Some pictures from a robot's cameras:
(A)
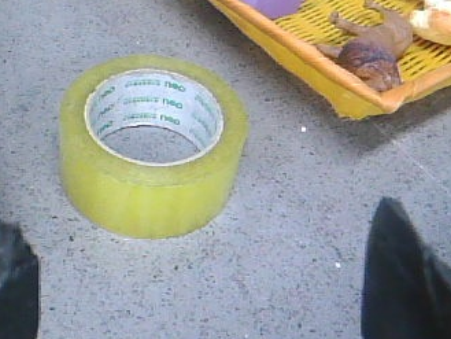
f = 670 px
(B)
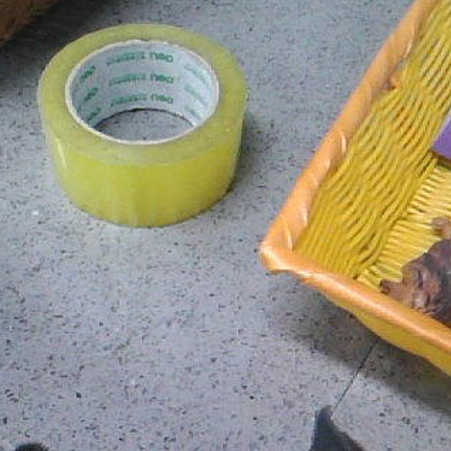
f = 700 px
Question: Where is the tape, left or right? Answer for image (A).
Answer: left

